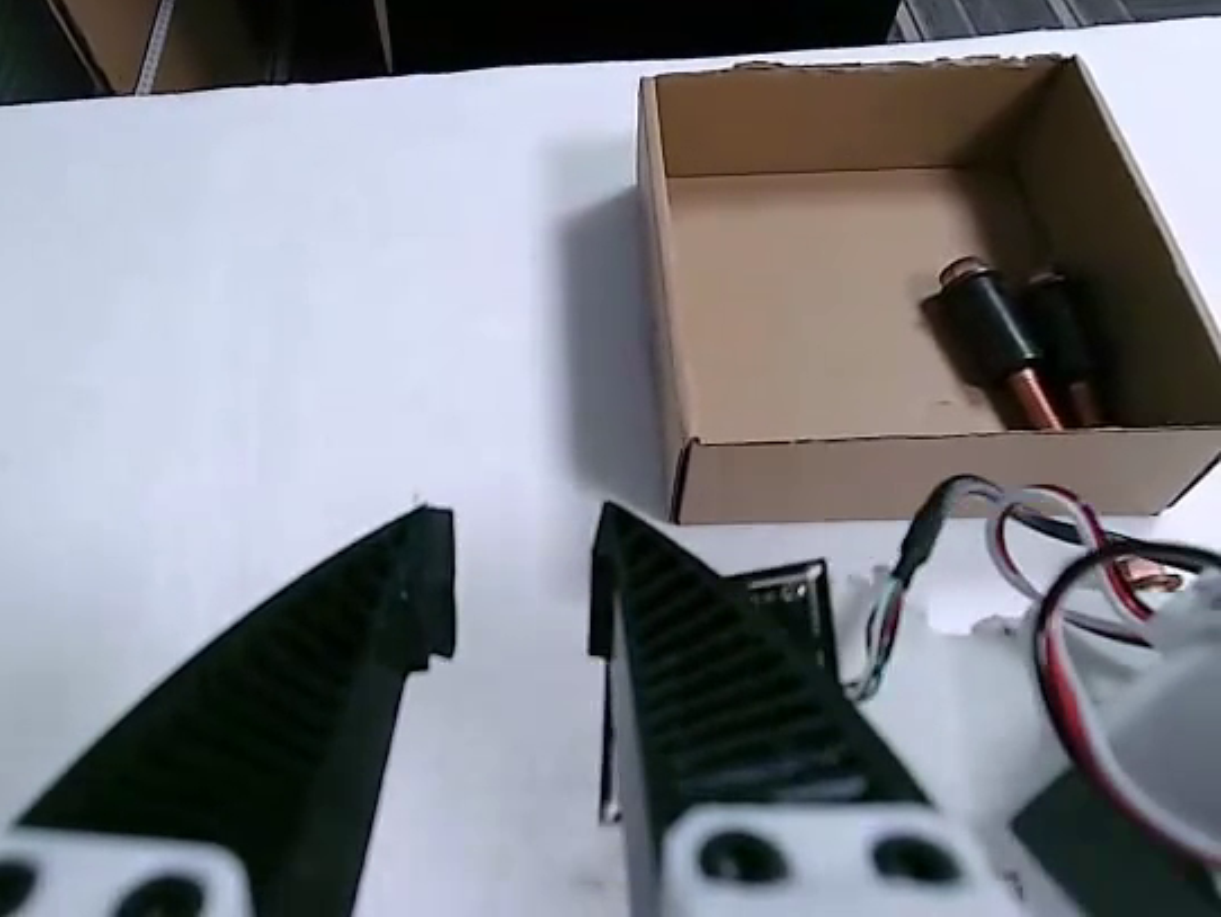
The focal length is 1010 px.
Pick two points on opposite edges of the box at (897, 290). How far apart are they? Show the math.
True size ≈ 15.5 cm
Opposite edges: (655, 298), (1191, 282)
Size in the image = sqrt((1191 - 655)^2 + (298 - 282)^2) = 536 px
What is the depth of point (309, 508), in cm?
33.2
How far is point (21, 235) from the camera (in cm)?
41.1
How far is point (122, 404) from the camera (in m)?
0.360
